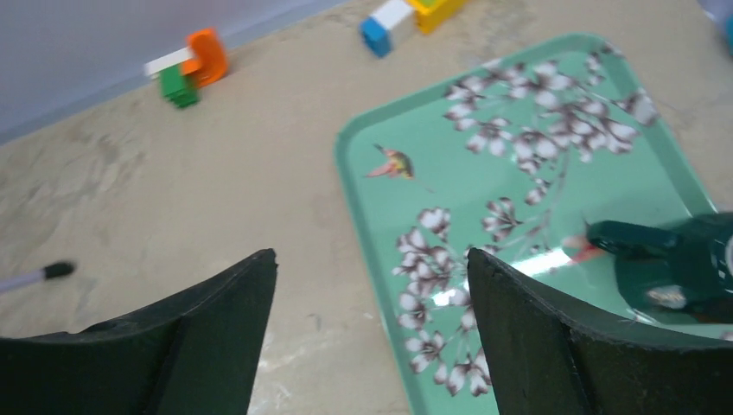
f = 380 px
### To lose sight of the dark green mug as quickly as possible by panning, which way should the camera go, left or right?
left

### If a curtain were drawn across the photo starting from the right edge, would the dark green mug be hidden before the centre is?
yes

